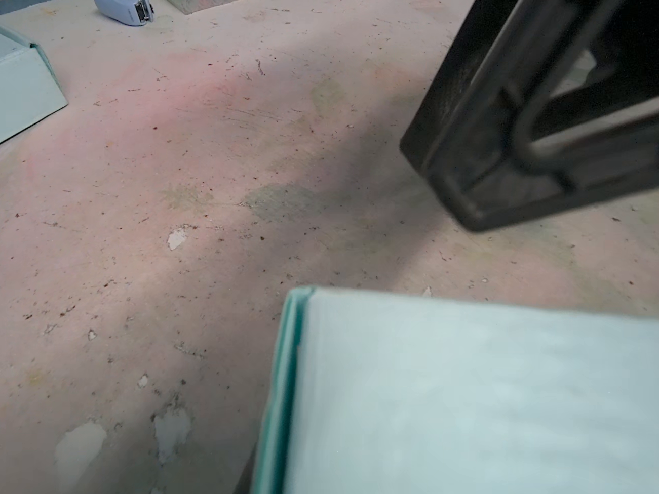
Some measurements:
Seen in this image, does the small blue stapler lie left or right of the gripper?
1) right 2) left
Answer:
2)
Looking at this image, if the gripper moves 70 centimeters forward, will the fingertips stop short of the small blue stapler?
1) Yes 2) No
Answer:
2)
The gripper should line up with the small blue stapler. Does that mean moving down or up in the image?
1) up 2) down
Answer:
1)
